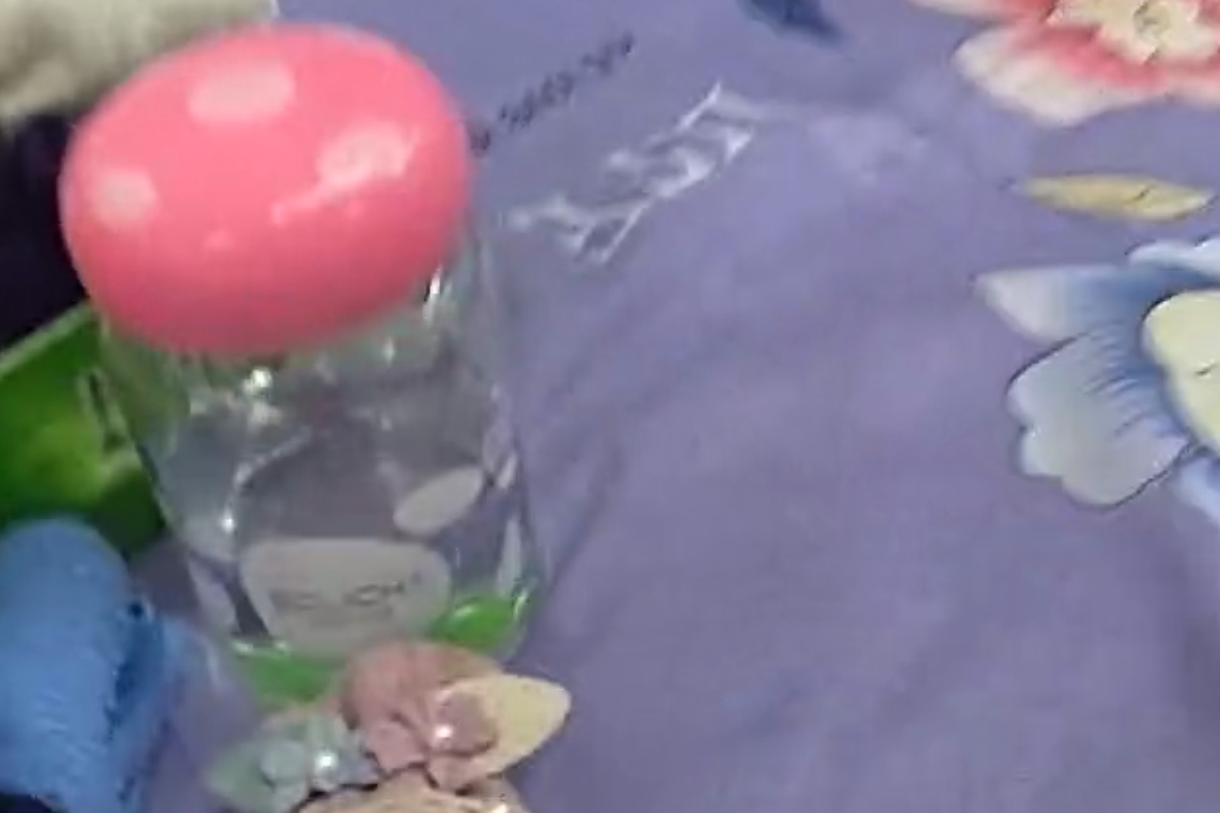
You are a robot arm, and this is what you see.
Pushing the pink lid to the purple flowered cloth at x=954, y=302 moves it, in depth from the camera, farther
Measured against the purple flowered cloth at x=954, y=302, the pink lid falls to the left in the image.
